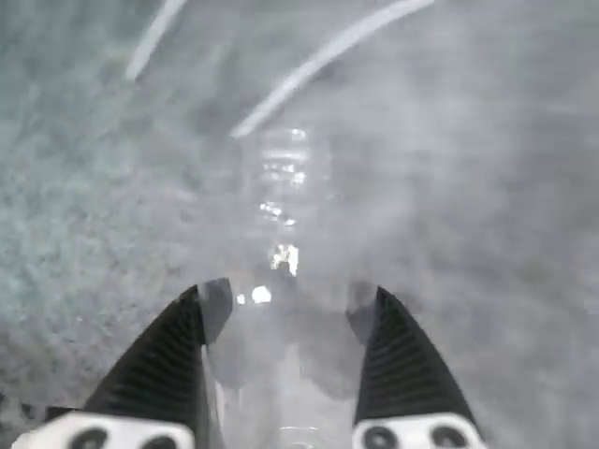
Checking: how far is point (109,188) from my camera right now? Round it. Around 12 cm.
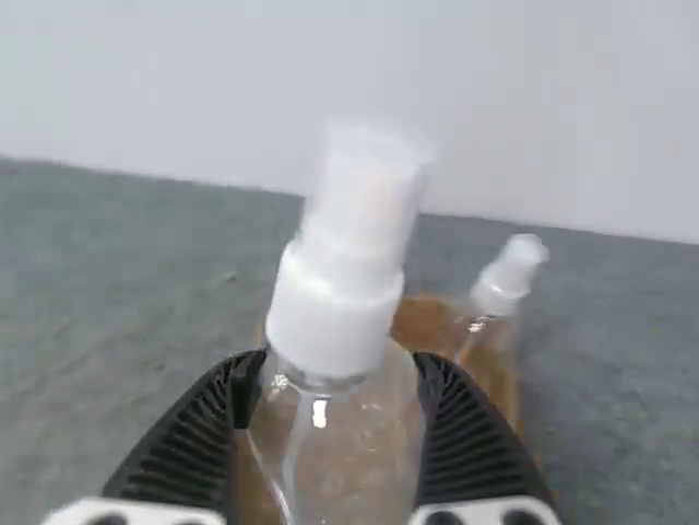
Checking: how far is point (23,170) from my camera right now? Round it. Around 51 cm.
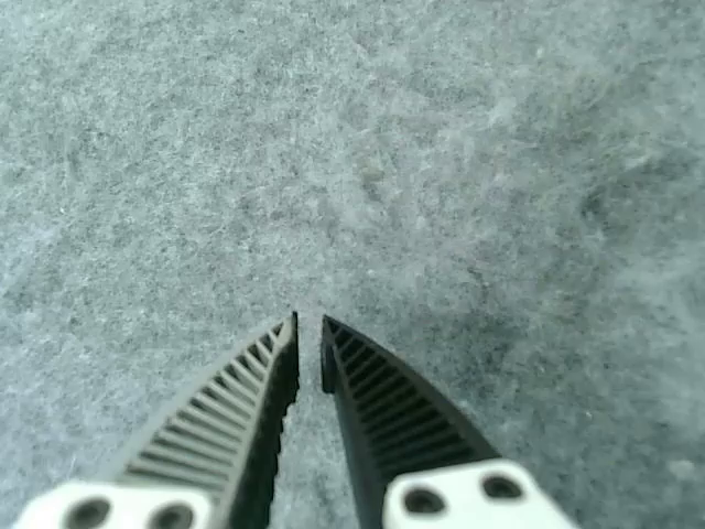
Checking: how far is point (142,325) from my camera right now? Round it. Around 17 cm.
